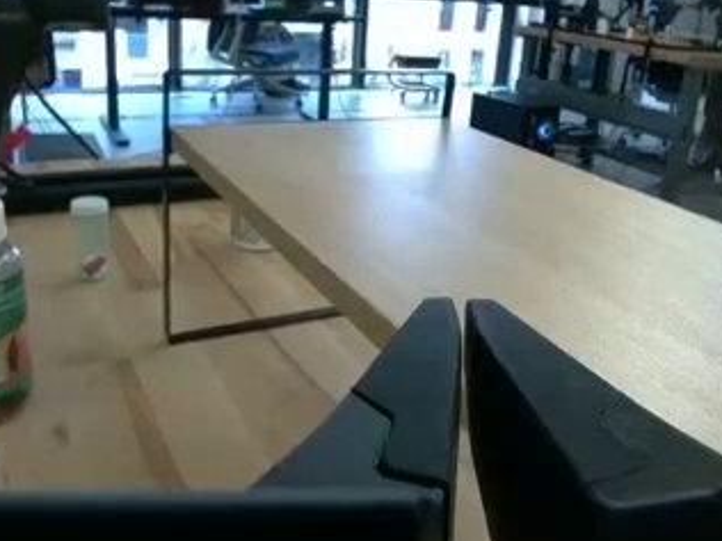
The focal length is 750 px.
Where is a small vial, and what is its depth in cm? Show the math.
Position in the image: (85, 206)
Opposite edges: (90, 197), (90, 279)
Apparent size = 279 - 197 = 82 px
True size ≈ 6.4 cm
Depth = focal length × true size / apparent size = 750 × 6.4 / 82 = 58.5 cm
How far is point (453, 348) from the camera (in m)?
0.087
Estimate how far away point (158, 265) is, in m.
0.604
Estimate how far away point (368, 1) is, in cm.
449.8
